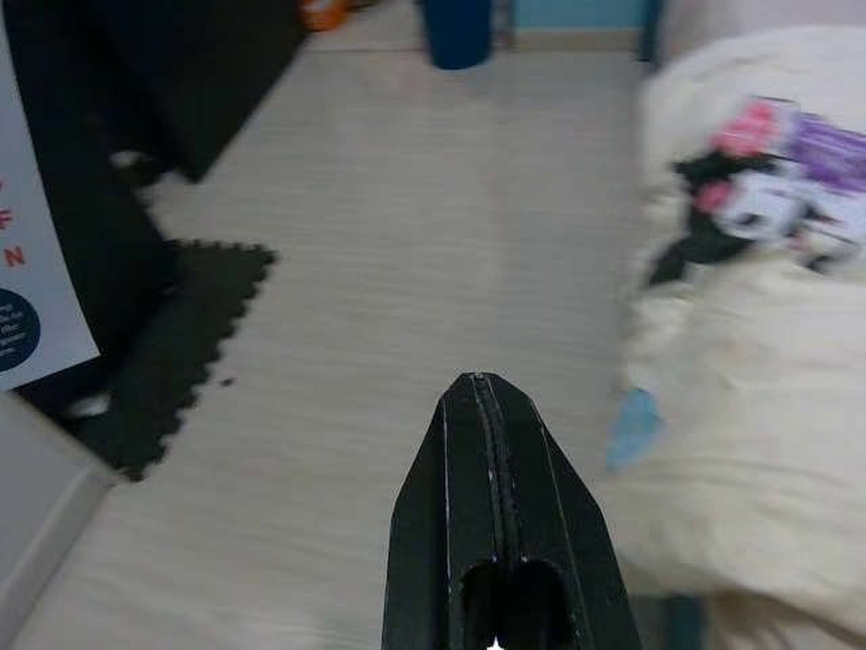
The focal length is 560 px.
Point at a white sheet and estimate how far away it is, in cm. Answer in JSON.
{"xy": [747, 500], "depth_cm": 35.6}
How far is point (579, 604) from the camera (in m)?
0.06
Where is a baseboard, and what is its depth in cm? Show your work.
Position in the image: (68, 520)
Opposite edges: (29, 545), (59, 564)
Size in pixels = sqrt((59 - 29)**2 + (564 - 545)**2) = 36 px
Physical size ~ 5.3 cm
Distance = focal length * physical size / size in pixels = 560 * 5.3 / 36 = 82.4 cm
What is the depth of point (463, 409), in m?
0.09
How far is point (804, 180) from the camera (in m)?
0.48
